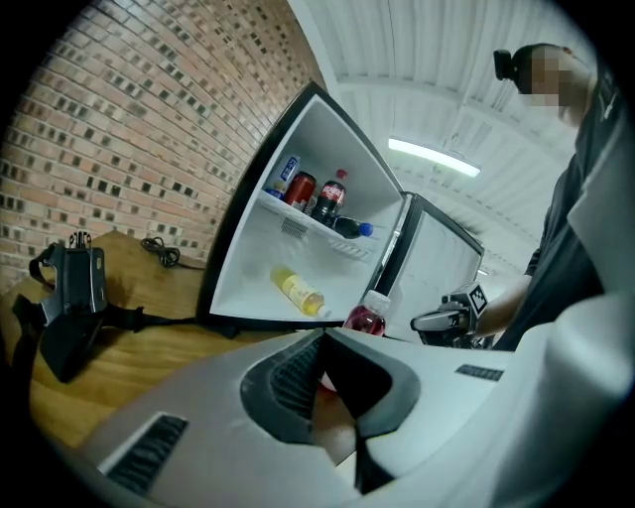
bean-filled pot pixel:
no bean-filled pot visible
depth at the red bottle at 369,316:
217mm
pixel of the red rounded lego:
not found
